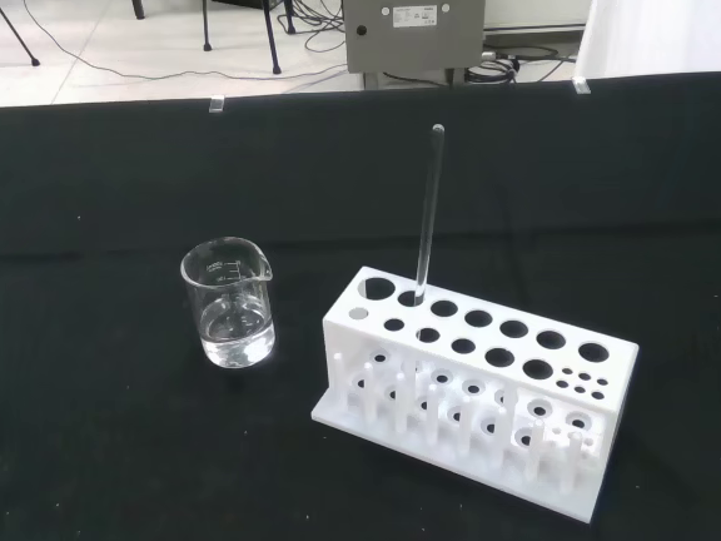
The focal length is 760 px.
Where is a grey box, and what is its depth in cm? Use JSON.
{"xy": [392, 38], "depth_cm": 245.8}
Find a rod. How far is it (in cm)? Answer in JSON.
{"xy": [438, 133], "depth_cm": 49.9}
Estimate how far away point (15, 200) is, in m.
0.880
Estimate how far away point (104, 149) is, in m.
0.963
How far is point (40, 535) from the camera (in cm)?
55.4
